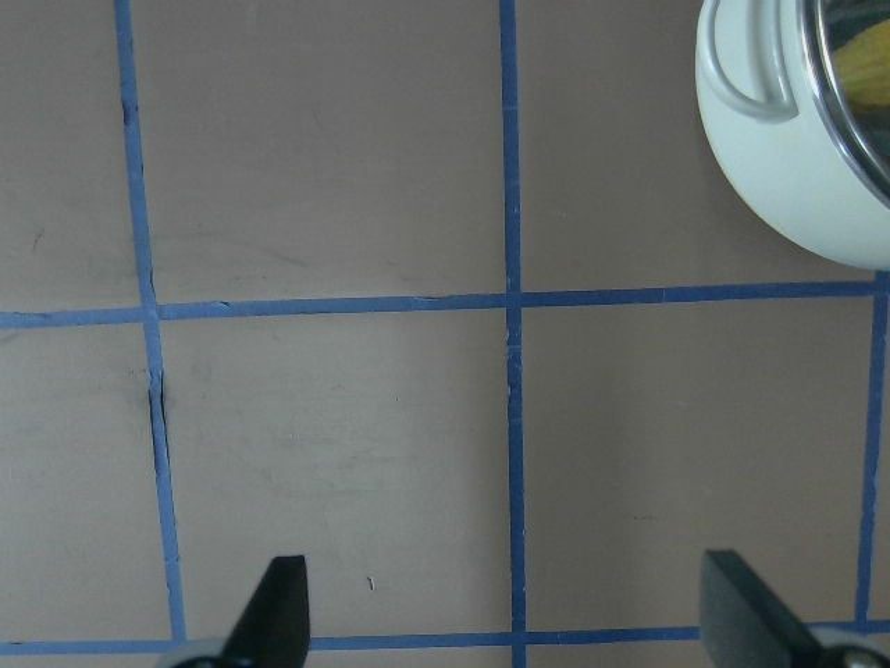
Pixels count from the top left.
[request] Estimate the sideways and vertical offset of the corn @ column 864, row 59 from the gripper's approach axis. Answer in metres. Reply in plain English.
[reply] The alignment correction needed for the corn @ column 864, row 59 in the end effector's frame is 0.193 m right and 0.177 m up.
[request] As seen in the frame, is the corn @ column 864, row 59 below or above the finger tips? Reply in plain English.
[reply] The corn @ column 864, row 59 appears above the finger tips in the frame.
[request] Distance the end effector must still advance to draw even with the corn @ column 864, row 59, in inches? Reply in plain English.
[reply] Depth-wise, along the approach, the corn @ column 864, row 59 lies in front of the fingers by 6.8 in.
